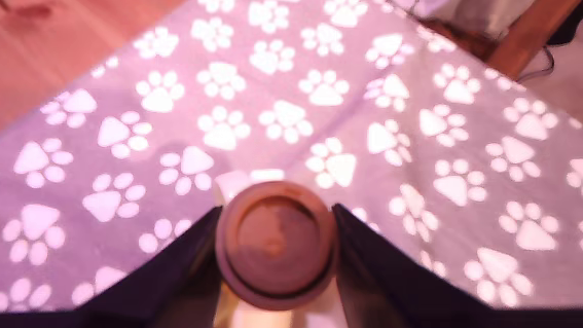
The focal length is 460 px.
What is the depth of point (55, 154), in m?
0.279
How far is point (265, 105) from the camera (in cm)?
31.1
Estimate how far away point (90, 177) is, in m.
0.272
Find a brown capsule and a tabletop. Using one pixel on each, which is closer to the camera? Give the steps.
Brown capsule: pixel (277, 244), depth ≈ 11.2 cm
Tabletop: pixel (264, 82), depth ≈ 32.2 cm
Depths: 11.2 < 32.2
Answer: brown capsule
